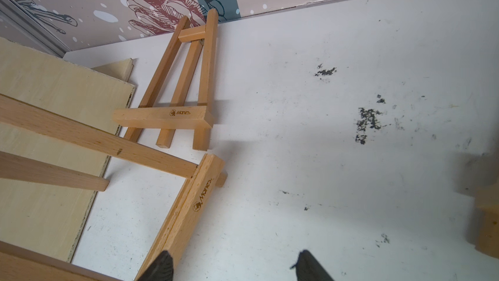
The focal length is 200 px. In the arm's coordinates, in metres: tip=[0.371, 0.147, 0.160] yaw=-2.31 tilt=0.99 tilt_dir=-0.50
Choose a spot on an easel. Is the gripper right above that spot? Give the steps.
Easel: pixel (195, 205)
Where the gripper would land: (280, 261)
Error right in the image ≈ -0.076 m
Error up in the image ≈ 0.047 m
Image right, in the arm's axes = (cos(yaw), sin(yaw)) = (cos(-2.31), sin(-2.31)) = (-0.674, -0.739)
Image up, in the arm's axes = (-sin(yaw), cos(yaw)) = (0.739, -0.674)
Move = error right × image right + error up × image up = -0.076 × (-0.674, -0.739) + 0.047 × (0.739, -0.674) = (0.086, 0.024) m
Goal = tip + move = (0.371, 0.147) + (0.086, 0.024) = (0.457, 0.171) m
Length of the move = √(0.086² + 0.024²) = 0.089 m
Lined up (within 0.02 m)? 0.089 ≥ 0.02, so no
